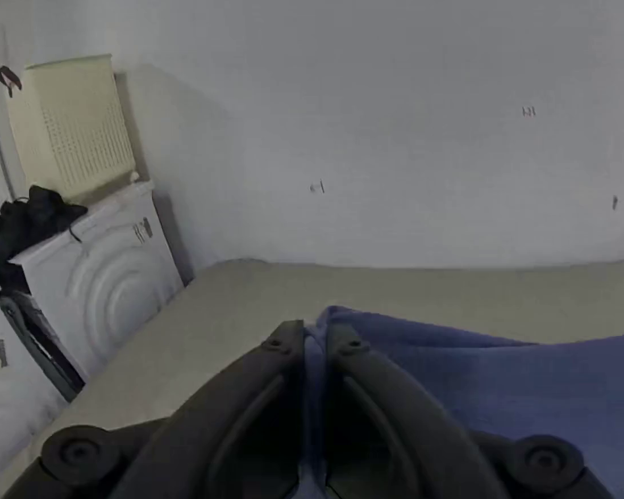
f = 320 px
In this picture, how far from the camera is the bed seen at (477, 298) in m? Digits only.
0.803

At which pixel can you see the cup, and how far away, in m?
cup not visible

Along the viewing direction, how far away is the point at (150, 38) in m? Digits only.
0.867

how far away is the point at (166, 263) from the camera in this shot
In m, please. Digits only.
1.145

